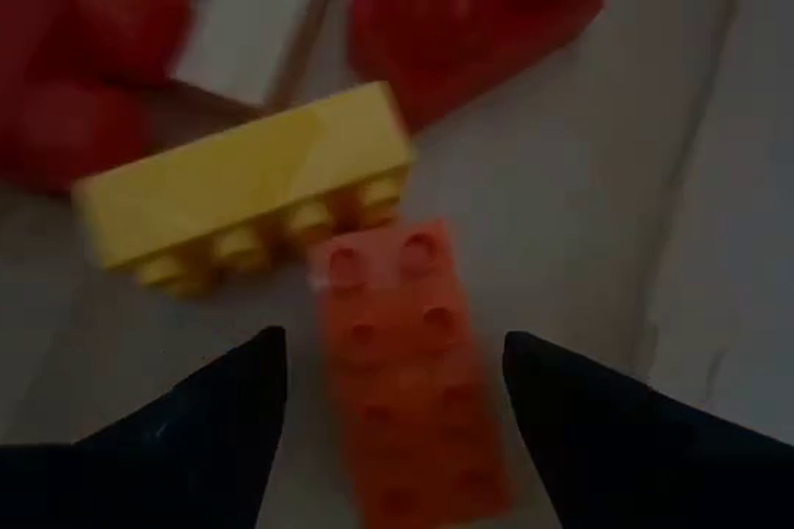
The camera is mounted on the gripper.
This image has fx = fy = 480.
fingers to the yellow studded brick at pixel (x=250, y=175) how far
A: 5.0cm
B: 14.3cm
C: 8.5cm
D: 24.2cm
A
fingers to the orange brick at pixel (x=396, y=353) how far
1.5cm.
